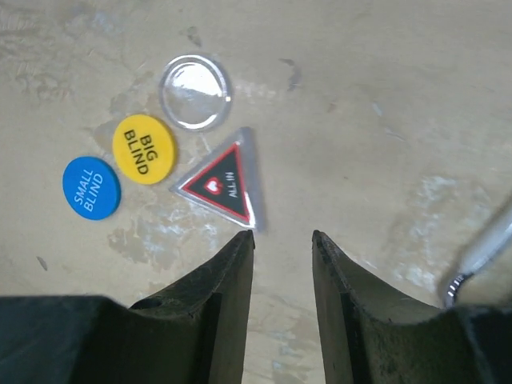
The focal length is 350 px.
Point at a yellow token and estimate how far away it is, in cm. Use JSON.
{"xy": [144, 148], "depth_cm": 24.6}
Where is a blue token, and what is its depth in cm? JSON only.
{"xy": [90, 178], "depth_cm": 26.2}
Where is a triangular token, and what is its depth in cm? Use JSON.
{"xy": [219, 186], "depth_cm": 23.3}
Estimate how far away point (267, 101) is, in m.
0.22
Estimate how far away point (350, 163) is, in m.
0.22
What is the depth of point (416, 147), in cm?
20.6
